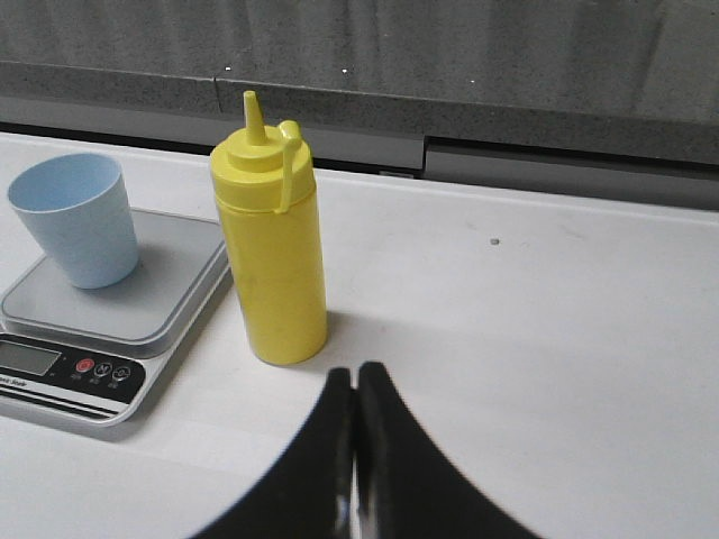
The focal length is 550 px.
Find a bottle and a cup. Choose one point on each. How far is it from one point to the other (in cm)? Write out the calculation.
Bottle: at (263, 173), depth ≈ 31.1 cm
Cup: at (83, 227), depth ≈ 37.9 cm
Offset across the image ≈ 13.6 cm
Depth offset = 37.9 - 31.1 = 6.8 cm
Total distance = sqrt(offset across the image^2 + depth offset^2) = sqrt(13.6^2 + 6.8^2) = 15.2 cm
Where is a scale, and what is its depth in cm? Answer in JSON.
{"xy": [83, 353], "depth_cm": 40.0}
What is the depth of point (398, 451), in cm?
8.0
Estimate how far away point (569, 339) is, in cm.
42.7
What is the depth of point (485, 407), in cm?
38.3
